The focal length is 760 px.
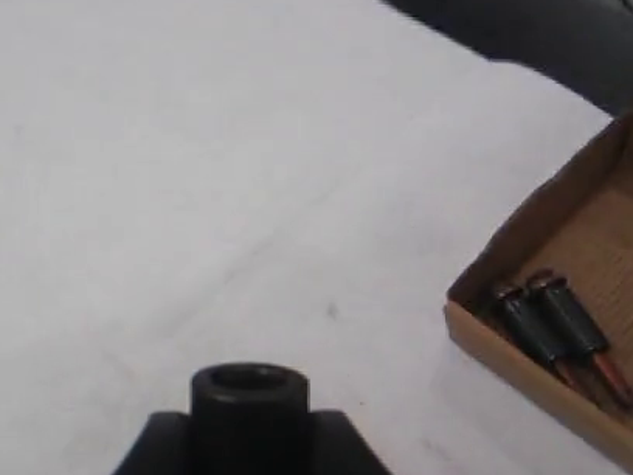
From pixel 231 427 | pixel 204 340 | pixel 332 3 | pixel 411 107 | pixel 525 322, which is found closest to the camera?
pixel 231 427

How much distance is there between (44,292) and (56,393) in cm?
7.6

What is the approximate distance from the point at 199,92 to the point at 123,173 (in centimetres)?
8.6

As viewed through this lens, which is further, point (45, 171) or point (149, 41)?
point (149, 41)

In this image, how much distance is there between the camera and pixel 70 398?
17.46 inches

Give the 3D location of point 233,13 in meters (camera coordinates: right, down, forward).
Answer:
(-0.066, -0.178, 0.611)

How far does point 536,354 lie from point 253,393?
1.048 feet

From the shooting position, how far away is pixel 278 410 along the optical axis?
0.346 ft

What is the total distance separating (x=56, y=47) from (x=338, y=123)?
0.27m

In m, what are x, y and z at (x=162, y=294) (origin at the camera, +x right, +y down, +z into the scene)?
(-0.097, 0.036, 0.473)

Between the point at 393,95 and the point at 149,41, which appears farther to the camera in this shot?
the point at 149,41

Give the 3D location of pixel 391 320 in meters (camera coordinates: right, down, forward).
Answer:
(0.042, 0.047, 0.436)

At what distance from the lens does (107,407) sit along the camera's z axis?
17.16 inches

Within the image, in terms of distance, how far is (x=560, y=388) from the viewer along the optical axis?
35.8cm

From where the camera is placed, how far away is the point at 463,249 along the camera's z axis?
454 mm

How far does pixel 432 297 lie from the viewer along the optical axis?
0.44 metres

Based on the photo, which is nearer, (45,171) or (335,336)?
(335,336)

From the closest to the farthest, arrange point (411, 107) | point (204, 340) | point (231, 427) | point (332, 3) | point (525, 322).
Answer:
1. point (231, 427)
2. point (525, 322)
3. point (204, 340)
4. point (411, 107)
5. point (332, 3)

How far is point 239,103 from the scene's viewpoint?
0.56 m

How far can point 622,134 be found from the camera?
17.17 inches

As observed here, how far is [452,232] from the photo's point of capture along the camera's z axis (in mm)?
461

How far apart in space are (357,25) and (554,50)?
153mm

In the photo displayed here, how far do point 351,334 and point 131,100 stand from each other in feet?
0.88
